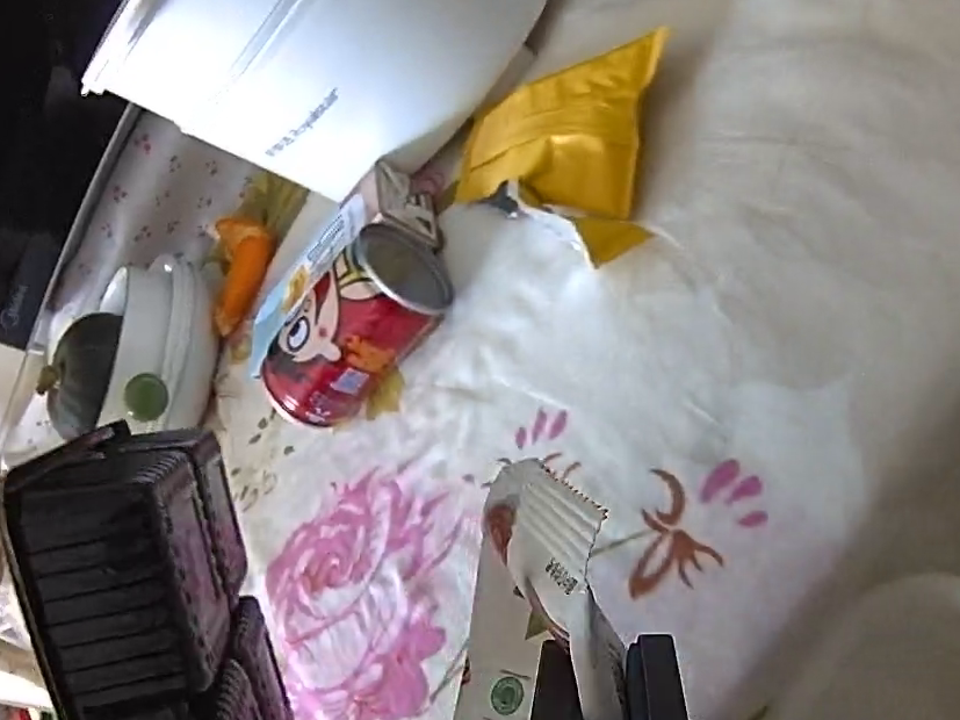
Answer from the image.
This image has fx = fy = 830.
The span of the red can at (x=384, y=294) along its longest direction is 9.8 cm.
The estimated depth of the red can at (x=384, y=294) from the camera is 32.3 cm.
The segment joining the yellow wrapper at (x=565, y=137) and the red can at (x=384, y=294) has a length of 9.5 cm.
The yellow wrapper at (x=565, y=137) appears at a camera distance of 29.5 cm.
